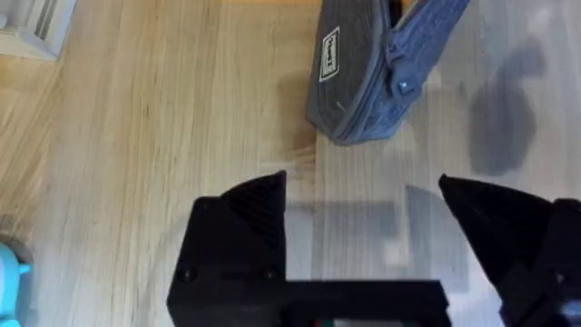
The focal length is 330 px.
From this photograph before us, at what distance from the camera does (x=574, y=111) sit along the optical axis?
0.27 meters

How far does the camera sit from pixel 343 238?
0.857 ft

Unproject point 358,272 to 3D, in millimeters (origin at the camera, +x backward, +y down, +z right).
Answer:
(-256, 81, 54)

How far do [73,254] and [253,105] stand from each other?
191mm

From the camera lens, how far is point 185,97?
0.947ft

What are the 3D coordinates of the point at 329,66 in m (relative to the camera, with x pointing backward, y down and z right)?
(-0.242, -0.073, 0.031)

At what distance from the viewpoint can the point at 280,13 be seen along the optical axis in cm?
30.0

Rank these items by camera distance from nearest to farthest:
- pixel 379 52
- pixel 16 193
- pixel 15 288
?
pixel 379 52
pixel 15 288
pixel 16 193

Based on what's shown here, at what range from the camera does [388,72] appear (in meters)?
0.20

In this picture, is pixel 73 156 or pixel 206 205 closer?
pixel 206 205

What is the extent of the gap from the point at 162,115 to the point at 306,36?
0.14 m

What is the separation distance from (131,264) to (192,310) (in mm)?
197

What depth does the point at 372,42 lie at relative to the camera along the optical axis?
0.19m

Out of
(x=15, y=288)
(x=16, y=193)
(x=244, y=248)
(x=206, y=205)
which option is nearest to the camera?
(x=244, y=248)

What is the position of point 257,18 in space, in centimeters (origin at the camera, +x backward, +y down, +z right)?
(-30.0, -13.4, -2.8)

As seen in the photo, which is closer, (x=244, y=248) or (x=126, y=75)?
(x=244, y=248)

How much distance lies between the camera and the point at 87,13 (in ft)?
1.01

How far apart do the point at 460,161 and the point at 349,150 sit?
0.294ft

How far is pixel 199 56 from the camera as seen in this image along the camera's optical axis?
0.29 metres

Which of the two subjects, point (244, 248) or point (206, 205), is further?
point (206, 205)

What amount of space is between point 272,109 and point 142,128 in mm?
114

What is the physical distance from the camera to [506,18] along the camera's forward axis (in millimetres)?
290

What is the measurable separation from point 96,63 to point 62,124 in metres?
0.06
